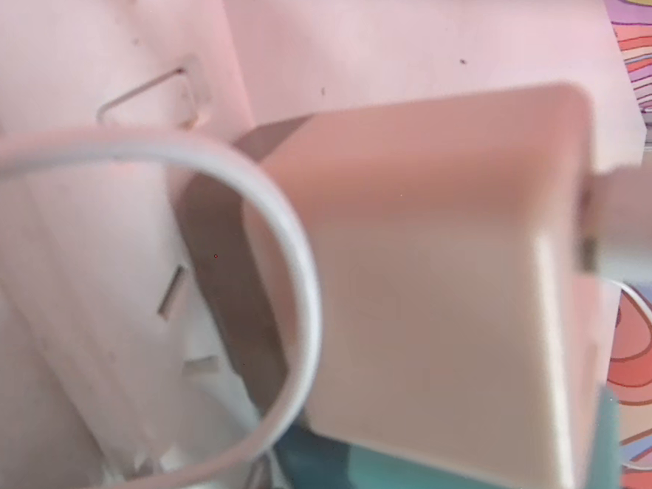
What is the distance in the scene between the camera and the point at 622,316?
695 millimetres

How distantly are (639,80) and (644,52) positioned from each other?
0.207ft

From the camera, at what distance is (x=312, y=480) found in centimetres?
9.3

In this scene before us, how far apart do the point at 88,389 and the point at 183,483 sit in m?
0.024

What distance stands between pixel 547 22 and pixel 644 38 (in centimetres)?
28.5

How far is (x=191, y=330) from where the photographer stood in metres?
0.088

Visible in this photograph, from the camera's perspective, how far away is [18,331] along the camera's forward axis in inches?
2.94

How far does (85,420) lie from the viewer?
0.086 m

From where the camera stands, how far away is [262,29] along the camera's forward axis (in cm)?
11.0

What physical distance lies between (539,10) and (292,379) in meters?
0.269

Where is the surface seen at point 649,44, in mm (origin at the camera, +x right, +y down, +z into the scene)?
(279, -170, 538)

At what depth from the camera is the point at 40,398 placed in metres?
0.080

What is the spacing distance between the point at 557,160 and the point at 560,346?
0.78 inches

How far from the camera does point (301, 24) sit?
4.83 inches

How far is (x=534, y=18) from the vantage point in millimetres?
281

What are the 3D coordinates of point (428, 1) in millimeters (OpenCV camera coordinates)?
(32, -77, 180)

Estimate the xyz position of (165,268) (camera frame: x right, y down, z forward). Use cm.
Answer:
(-2.8, 0.4, 8.2)
